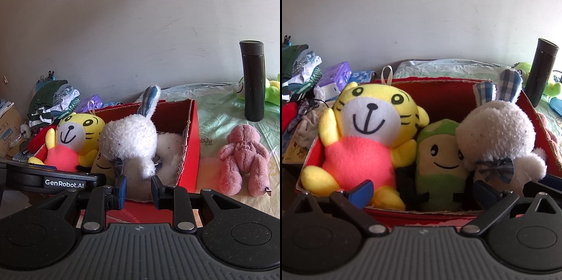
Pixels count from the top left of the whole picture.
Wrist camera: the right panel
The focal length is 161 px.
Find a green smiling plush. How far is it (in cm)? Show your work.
Position in the image: (441, 163)
Endpoints: (416, 165), (464, 165)
Apparent size = 464 - 416 = 48 px
Physical size: about 5.7 cm
Distance from the camera = focal length * physical size / apparent size = 161 * 5.7 / 48 = 19.1 cm
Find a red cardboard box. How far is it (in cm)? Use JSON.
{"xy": [441, 99], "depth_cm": 25.3}
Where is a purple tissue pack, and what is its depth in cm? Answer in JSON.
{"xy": [336, 77], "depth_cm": 42.7}
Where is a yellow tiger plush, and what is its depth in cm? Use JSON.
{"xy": [364, 133], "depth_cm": 16.9}
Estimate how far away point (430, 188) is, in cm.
17.6
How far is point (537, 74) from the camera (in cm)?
31.9
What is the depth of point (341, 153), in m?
0.163
